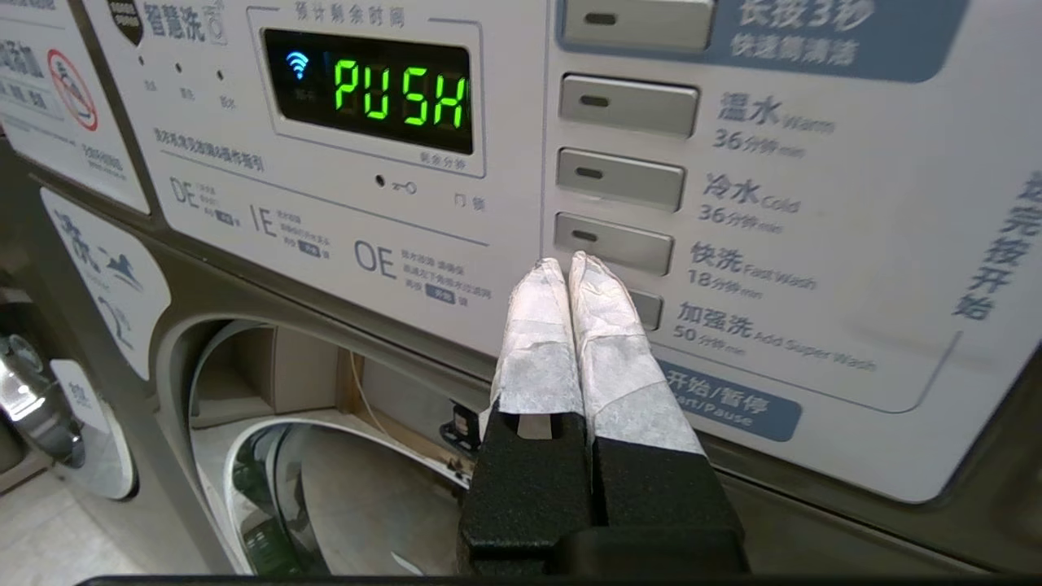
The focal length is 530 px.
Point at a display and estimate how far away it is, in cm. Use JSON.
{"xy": [381, 88], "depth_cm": 14.5}
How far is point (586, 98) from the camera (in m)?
0.121
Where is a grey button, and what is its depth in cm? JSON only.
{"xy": [631, 247], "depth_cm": 13.2}
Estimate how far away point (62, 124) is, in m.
0.250
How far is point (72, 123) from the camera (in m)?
0.246
